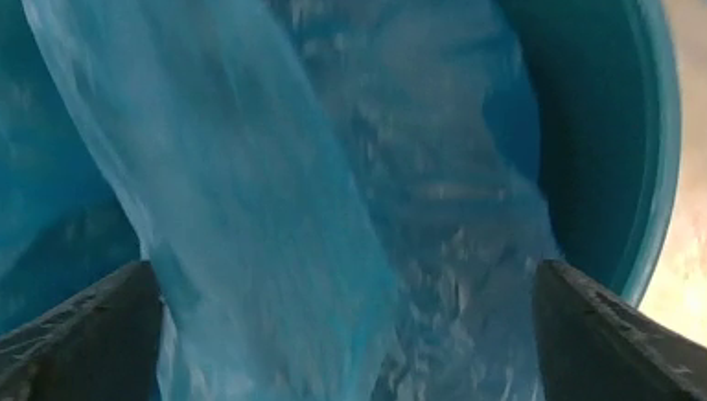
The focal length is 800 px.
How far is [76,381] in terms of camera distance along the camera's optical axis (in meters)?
0.10

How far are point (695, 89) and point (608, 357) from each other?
1.373 feet

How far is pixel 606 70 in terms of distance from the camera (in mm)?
248

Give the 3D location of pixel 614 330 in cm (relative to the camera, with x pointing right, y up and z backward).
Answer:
(3.5, -1.7, -10.7)

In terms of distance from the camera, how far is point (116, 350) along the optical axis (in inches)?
4.78

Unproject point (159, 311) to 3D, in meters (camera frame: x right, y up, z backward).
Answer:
(-0.035, -0.020, -0.146)

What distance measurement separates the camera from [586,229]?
0.838 feet

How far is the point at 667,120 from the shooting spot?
0.726 feet

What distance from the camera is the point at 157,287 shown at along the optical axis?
0.14m

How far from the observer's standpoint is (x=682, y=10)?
479mm

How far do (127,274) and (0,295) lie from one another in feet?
0.49

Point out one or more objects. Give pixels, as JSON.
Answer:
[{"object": "bag", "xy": [267, 247]}]

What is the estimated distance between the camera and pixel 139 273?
135 mm
